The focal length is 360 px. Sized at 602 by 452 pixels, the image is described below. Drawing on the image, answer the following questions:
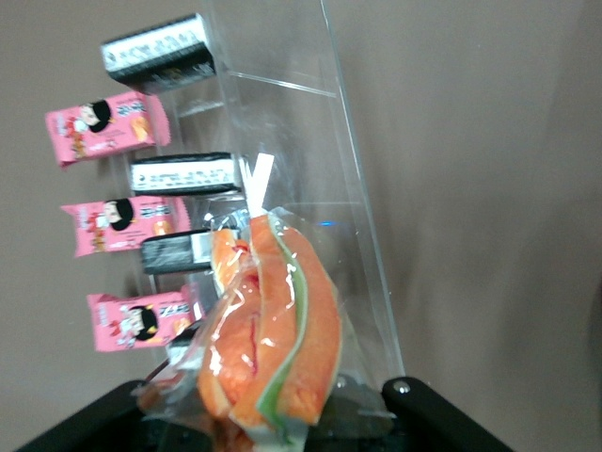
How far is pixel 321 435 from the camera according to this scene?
0.083 meters

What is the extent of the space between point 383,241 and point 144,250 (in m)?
0.231

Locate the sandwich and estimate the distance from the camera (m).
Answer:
[275,326], 0.105 m

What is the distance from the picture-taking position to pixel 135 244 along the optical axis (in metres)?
0.336

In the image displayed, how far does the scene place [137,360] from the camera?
0.412 metres

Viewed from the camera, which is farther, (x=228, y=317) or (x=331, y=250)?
(x=331, y=250)

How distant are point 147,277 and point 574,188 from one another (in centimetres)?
45.7

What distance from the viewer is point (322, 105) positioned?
0.378 metres

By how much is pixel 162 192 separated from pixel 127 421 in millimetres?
180

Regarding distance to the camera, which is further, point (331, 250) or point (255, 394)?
point (331, 250)

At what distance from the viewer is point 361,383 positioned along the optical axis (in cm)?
11.0

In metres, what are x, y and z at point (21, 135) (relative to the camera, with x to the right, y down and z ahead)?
(-0.331, -0.107, 0.418)

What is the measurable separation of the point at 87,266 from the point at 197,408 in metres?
0.388

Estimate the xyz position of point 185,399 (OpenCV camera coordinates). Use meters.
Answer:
(-0.034, 0.049, 0.101)

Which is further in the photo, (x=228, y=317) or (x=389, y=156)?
(x=389, y=156)

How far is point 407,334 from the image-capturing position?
378mm

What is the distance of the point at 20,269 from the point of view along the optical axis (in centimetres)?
42.5

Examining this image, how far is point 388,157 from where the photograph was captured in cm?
37.4
